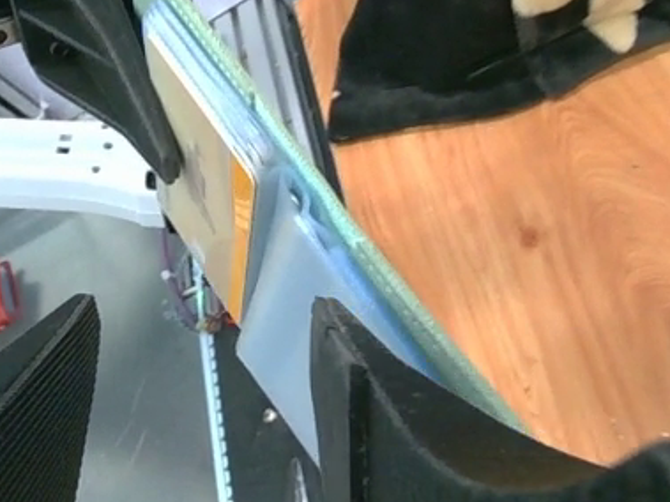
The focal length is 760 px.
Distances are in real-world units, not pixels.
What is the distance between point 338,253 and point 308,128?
488 mm

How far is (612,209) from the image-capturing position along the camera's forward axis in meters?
0.493

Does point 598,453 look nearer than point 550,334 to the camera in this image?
Yes

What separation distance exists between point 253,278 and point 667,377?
0.308 metres

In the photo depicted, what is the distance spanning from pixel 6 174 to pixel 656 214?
40.3 cm

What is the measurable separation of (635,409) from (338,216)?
323 mm

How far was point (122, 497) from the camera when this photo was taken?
22.25 inches

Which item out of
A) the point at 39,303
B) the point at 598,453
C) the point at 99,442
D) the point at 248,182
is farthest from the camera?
the point at 39,303

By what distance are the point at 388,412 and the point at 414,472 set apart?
0.051 feet

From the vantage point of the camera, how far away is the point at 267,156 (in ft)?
0.581

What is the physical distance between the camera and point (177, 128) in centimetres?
20.7

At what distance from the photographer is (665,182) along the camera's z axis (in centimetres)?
48.5

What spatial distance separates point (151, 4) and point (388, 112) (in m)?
0.420

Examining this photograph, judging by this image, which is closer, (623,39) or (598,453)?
(598,453)

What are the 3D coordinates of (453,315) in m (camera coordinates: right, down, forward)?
(0.075, 0.041, 0.512)

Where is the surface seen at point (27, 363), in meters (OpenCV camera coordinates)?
(-0.043, 0.016, 0.101)

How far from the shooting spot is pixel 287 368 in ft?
0.694

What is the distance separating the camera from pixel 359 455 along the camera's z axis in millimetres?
98

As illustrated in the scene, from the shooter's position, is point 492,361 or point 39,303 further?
point 39,303

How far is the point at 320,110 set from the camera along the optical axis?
2.147 feet

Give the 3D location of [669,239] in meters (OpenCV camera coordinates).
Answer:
(0.192, -0.007, 0.470)

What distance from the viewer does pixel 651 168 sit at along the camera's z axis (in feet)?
1.620

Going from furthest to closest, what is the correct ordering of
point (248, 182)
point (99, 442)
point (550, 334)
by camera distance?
point (99, 442) > point (550, 334) > point (248, 182)
